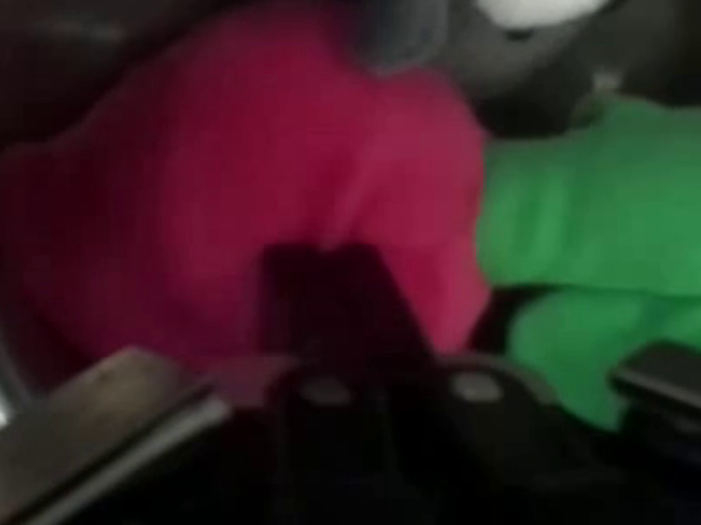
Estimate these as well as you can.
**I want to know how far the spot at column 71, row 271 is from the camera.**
0.169 metres

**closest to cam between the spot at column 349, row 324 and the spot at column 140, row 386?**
the spot at column 140, row 386

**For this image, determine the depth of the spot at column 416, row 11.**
0.165 metres

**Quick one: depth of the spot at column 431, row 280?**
0.169 metres

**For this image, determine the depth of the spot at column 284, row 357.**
0.146 metres

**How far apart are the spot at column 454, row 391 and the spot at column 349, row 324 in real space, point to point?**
0.018 metres

